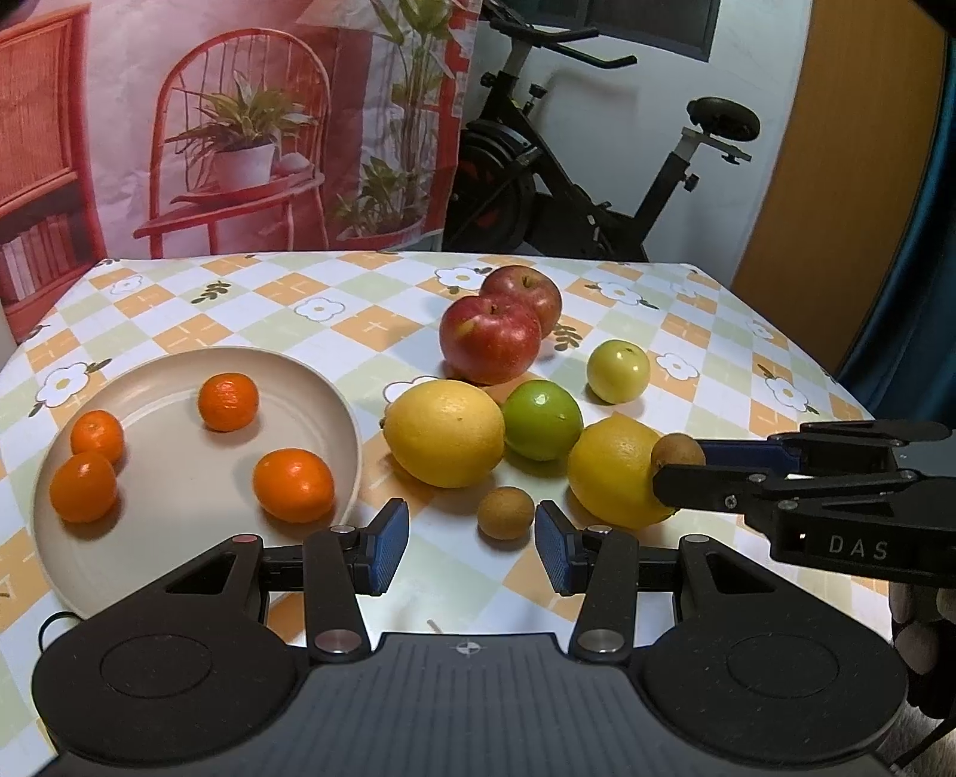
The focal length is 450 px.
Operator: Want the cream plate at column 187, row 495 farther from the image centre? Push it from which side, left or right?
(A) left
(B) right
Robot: B
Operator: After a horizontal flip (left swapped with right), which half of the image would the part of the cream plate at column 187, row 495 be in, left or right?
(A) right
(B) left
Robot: A
